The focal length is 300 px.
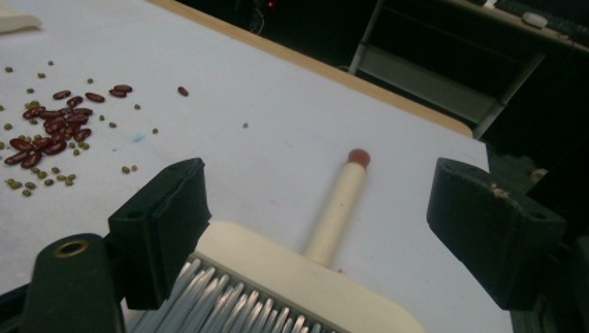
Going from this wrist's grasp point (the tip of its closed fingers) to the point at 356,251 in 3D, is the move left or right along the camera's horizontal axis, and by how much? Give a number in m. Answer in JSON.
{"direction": "right", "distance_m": 0.039}

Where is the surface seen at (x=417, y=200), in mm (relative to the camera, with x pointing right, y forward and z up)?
(121, 296, -34)

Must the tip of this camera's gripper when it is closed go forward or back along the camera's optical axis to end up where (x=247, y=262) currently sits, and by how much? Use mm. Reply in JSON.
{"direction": "forward", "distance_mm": 76}

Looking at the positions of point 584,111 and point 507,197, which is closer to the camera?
point 507,197

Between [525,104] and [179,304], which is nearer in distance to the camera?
[179,304]

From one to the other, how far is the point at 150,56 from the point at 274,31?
5.626 feet

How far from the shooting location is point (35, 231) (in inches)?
7.20

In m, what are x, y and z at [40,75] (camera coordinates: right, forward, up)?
(-0.243, 0.288, 0.087)

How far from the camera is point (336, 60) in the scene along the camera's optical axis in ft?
5.80

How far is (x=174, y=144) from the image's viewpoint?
26.7 cm

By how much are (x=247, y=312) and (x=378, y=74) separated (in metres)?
1.69

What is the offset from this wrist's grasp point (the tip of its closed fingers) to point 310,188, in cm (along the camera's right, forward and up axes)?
(0.6, 15.8, -1.3)

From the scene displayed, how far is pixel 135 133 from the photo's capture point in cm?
26.5

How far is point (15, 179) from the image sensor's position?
205 mm

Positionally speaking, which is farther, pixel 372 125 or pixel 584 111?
pixel 584 111

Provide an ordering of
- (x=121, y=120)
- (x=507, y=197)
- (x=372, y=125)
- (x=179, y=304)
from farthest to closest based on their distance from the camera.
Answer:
(x=372, y=125)
(x=121, y=120)
(x=179, y=304)
(x=507, y=197)

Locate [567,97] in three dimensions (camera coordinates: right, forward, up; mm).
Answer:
(1311, 1438, 329)

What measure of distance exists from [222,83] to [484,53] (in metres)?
1.50

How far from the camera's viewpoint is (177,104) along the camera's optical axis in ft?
1.02

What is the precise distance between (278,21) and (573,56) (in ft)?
4.91

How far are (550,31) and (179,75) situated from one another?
1.60 meters

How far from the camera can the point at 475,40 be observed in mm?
1390

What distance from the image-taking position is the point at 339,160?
12.25 inches

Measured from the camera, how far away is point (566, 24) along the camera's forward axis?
50.18 inches

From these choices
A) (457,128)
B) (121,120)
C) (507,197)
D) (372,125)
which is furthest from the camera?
(457,128)

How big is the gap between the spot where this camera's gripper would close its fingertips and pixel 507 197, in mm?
59
